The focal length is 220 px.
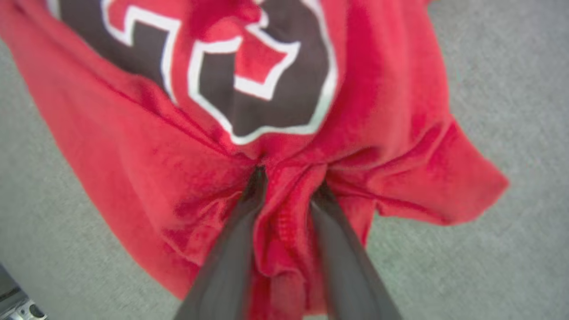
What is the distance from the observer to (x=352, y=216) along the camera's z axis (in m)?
0.09

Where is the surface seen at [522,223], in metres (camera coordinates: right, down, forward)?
(0.126, 0.035, 0.107)

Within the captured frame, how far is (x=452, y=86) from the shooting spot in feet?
0.33

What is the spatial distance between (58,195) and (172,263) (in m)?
0.07

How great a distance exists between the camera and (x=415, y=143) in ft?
0.28

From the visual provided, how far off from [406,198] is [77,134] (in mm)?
151

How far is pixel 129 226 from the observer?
0.317 feet

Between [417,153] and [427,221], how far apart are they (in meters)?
0.04

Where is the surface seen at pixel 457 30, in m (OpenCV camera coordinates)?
(0.085, -0.062, 0.102)

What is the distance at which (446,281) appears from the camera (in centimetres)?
10.6

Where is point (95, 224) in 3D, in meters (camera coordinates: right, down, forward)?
(-0.094, 0.034, 0.104)

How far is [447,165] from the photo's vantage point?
9.1cm

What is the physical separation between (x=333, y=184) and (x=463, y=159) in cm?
5.8

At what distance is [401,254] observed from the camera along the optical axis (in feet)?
0.34

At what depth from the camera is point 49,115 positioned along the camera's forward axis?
0.10 m

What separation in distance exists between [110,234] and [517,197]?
20.8 centimetres

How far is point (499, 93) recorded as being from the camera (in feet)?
0.34

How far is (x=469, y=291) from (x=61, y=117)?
0.22m
